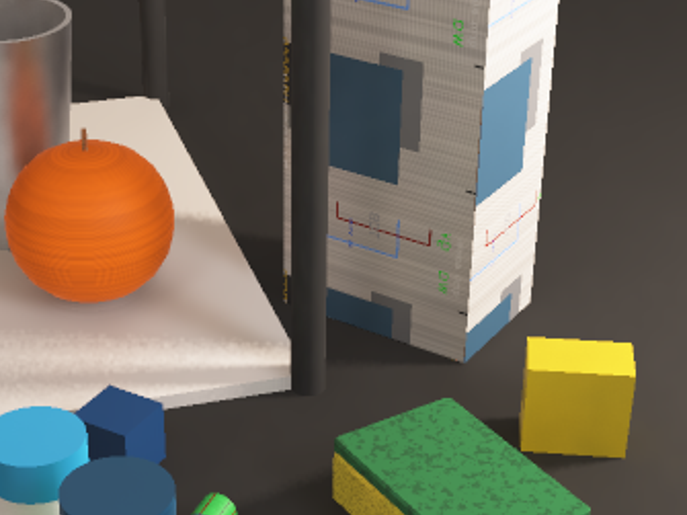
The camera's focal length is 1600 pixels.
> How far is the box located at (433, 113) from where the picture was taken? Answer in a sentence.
Relative to the camera, the box located at (433, 113) sits at a depth of 66.4 centimetres.
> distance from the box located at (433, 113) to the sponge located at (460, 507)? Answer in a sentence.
The straight-line distance between the box located at (433, 113) and the sponge located at (460, 507) is 17.6 centimetres.
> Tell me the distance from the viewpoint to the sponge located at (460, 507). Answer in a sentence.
From the look of it, the sponge located at (460, 507) is 57.1 centimetres from the camera.
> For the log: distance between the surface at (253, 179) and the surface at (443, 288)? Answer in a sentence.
The segment joining the surface at (253, 179) and the surface at (443, 288) has a length of 20.3 centimetres.
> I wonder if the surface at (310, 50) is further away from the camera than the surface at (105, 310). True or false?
false
